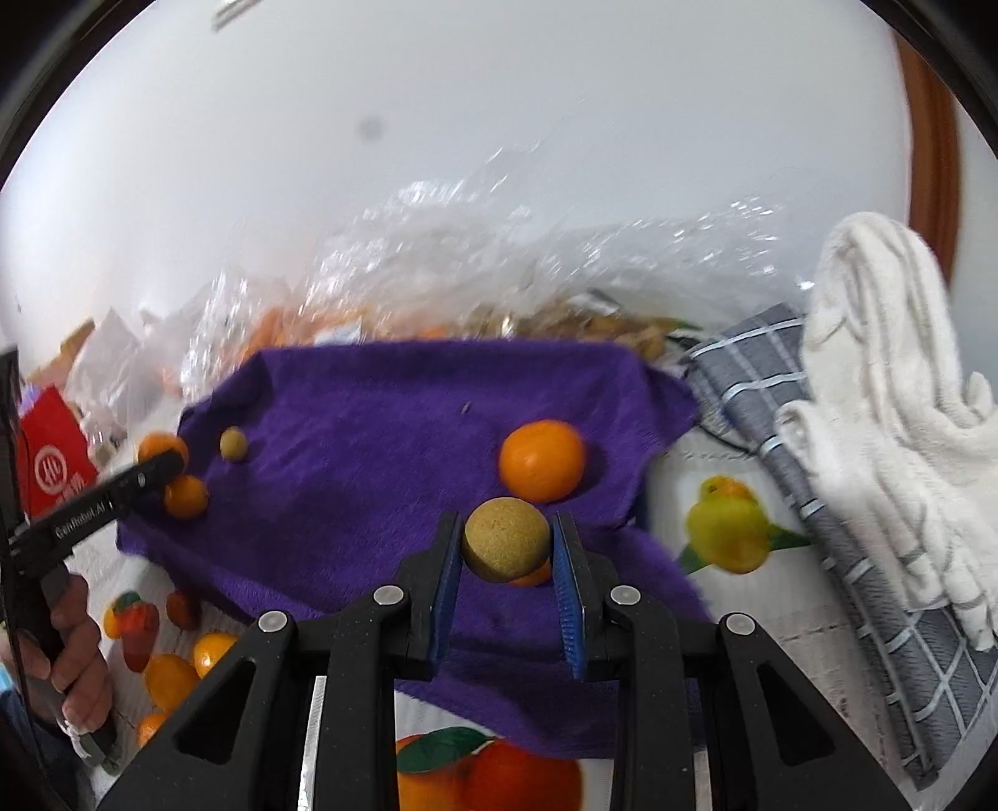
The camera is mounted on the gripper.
Measured from the camera, the farther of the grey checked cloth and the tan round fruit is the grey checked cloth.
The estimated width of the large orange is 0.044 m.
The large orange lies at roughly 0.177 m from the camera.
